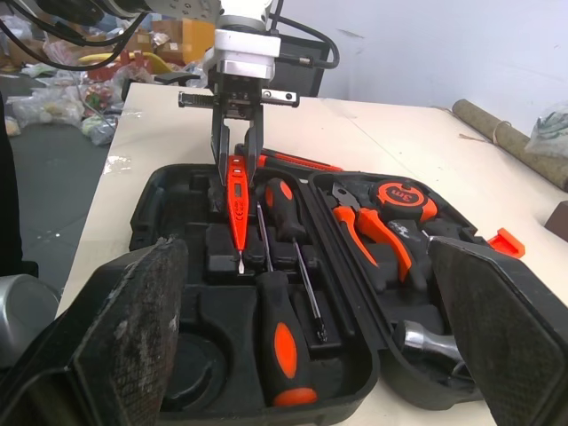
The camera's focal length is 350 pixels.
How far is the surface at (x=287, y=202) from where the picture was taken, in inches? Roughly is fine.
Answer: 12 in
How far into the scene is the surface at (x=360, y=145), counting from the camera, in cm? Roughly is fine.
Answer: 55 cm
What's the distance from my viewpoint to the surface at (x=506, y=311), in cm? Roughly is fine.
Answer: 7 cm
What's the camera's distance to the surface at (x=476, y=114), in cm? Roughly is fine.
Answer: 72 cm
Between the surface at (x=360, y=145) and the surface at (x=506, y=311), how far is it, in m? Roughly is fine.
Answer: 0.51 m
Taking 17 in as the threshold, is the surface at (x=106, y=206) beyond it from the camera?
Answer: no
